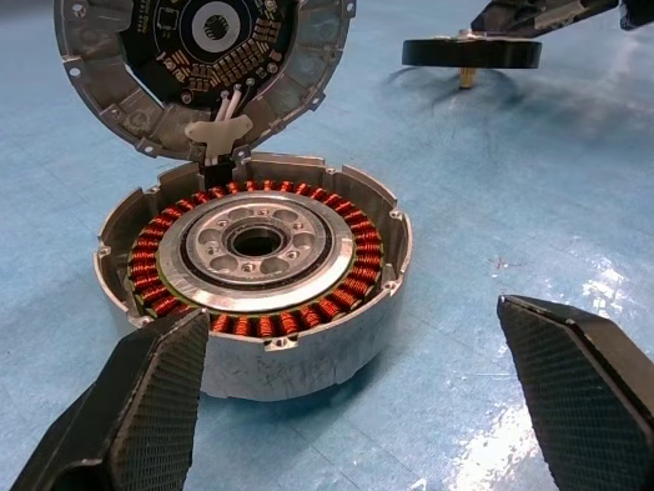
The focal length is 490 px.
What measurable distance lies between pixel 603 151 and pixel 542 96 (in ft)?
0.21

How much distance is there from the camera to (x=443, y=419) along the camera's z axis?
0.14 meters

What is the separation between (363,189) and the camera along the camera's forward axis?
165 millimetres

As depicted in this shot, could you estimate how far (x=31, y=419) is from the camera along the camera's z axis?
13.0cm

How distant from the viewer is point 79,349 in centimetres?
14.9

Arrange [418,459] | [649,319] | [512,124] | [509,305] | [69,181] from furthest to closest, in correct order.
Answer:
[512,124] → [69,181] → [649,319] → [418,459] → [509,305]

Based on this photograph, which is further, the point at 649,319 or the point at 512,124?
the point at 512,124

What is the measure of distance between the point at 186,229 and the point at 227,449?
6.5cm

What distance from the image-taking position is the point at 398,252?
15.1 centimetres

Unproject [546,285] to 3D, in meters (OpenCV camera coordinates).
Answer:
(0.078, 0.014, 0.177)

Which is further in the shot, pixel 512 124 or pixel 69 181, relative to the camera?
pixel 512 124

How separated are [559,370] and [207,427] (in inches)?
3.52

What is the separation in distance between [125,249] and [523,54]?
9.38 inches

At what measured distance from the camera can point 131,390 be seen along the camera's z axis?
0.07 metres

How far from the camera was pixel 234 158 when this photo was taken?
0.574 feet

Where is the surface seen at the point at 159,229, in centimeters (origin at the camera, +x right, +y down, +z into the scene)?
(-5.3, -0.5, 15.4)

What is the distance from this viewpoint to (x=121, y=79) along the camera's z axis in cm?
14.1

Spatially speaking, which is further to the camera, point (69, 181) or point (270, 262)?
point (69, 181)

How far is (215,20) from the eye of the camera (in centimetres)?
14.6

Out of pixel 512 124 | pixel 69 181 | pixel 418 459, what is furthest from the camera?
pixel 512 124

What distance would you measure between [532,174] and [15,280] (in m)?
0.22

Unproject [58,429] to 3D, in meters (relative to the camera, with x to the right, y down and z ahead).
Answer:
(-0.036, 0.024, 0.063)
